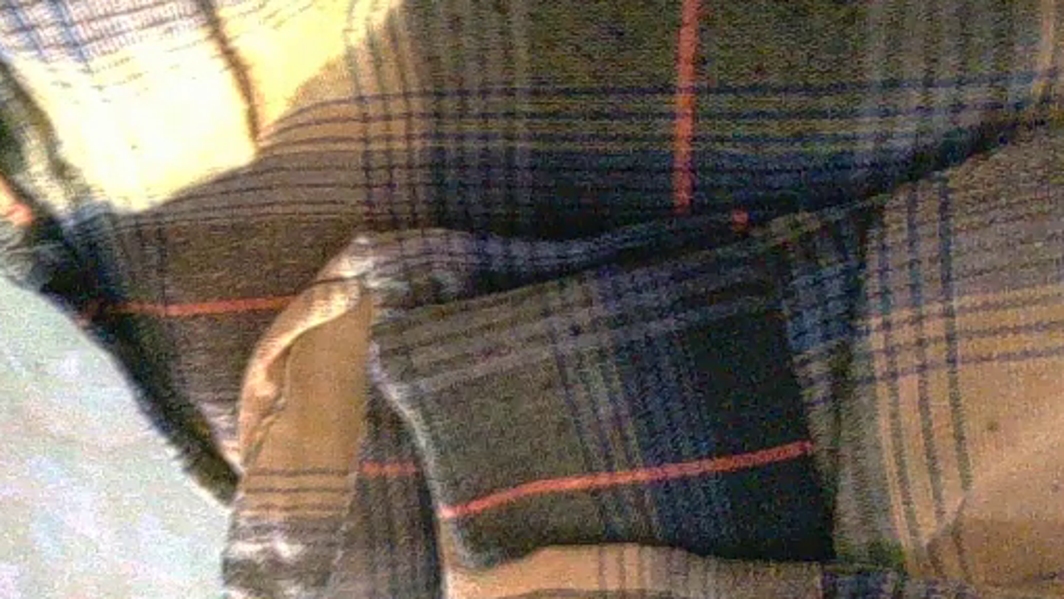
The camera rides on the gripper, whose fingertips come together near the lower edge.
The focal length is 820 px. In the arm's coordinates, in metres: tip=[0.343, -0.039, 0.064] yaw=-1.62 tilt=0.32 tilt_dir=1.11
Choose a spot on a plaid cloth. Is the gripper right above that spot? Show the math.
Plaid cloth: at (572, 224)
Going straight down, the gripper lands at: (507, 455)
Error right in the image ≈ 0.005 m
Error up in the image ≈ 0.032 m
Image right, in the arm's axes = (cos(yaw), sin(yaw)) = (cos(-1.62), sin(-1.62)) = (-0.049, -0.999)
Image up, in the arm's axes = (-sin(yaw), cos(yaw)) = (0.999, -0.049)
Move = error right · image right + error up · image up = 0.005 · (-0.049, -0.999) + 0.032 · (0.999, -0.049) = (0.032, -0.007) m
New position = tip + move = (0.343, -0.039) + (0.032, -0.007) = (0.375, -0.046) m
Length of the move = √(0.032² + (-0.007)²) = 0.033 m
Lined up (within 0.02 m)? 0.033 ≥ 0.02, so no
